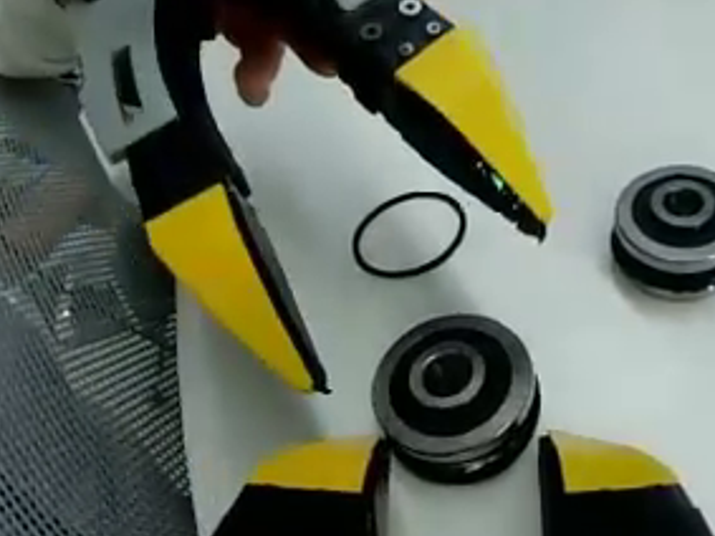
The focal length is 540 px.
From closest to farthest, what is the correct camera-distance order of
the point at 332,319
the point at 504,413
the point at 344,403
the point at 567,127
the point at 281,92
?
the point at 504,413, the point at 344,403, the point at 332,319, the point at 567,127, the point at 281,92

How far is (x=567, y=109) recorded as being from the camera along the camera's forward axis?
21.4 cm

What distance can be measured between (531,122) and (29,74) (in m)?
0.259

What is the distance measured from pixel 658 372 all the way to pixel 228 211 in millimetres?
114

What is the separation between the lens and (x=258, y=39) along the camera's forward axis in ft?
0.582

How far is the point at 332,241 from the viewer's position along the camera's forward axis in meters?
0.212

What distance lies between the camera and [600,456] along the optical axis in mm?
91

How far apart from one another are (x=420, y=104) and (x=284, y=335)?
2.26 inches

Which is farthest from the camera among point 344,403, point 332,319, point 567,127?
point 567,127

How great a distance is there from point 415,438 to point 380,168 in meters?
0.140

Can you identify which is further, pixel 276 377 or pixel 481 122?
pixel 276 377

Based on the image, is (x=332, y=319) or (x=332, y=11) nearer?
(x=332, y=11)

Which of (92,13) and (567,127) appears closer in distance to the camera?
(92,13)

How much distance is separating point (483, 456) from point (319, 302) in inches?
3.54

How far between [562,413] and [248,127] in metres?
0.252

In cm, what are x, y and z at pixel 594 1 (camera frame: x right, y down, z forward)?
(14.5, -16.5, 28.0)

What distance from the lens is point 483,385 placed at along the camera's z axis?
0.124 m

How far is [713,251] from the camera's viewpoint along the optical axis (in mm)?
121

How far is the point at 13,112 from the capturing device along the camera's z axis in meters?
0.231

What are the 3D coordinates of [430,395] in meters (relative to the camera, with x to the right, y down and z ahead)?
(0.017, 0.031, 0.128)

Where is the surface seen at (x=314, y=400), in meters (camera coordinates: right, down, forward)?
(-0.014, 0.041, 0.164)

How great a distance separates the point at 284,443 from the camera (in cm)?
15.7

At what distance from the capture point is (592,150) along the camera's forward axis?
0.628 ft
